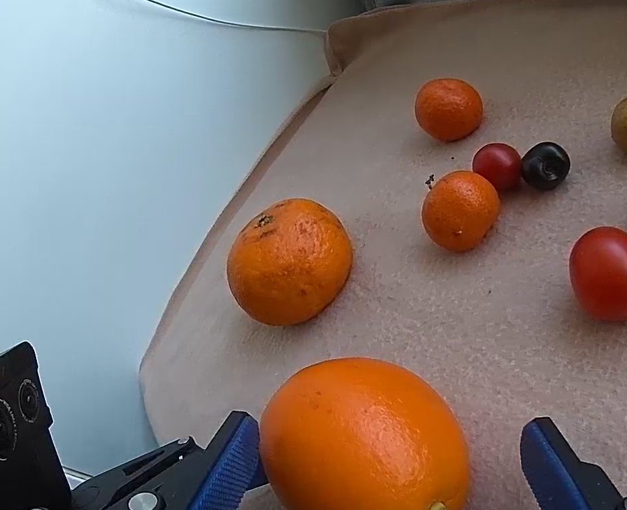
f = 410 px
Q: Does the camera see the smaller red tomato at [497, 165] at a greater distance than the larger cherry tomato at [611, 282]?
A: yes
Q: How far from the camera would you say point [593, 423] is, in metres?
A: 0.099m
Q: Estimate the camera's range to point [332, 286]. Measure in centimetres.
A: 21.4cm
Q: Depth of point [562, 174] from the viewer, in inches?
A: 6.2in
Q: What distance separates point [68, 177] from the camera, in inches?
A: 12.5in
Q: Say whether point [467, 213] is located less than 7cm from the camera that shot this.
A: no
